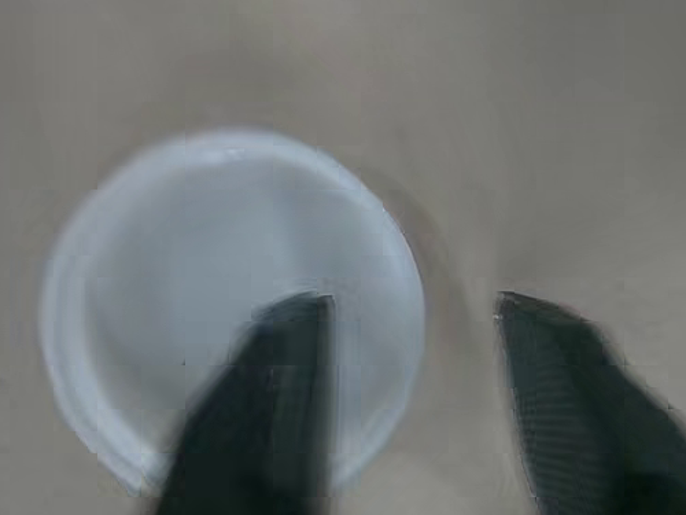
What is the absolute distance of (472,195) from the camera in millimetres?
101

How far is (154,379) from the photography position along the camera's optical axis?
10.1 cm

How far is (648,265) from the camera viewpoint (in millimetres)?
100

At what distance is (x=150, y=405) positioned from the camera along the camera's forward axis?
101mm

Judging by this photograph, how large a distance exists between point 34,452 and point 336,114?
0.285 feet

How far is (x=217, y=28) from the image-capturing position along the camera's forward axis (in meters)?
0.102

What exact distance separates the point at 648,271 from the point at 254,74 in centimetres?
8.3

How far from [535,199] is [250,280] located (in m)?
0.056

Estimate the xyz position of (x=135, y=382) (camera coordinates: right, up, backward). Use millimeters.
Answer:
(-39, -23, -101)

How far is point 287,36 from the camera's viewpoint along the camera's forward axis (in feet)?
0.332

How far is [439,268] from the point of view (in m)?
0.100

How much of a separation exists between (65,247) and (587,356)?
91 millimetres

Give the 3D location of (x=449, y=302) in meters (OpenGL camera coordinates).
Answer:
(0.020, -0.008, -0.100)

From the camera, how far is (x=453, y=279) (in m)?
0.100

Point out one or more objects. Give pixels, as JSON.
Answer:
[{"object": "tan worktop", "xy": [607, 89]}]
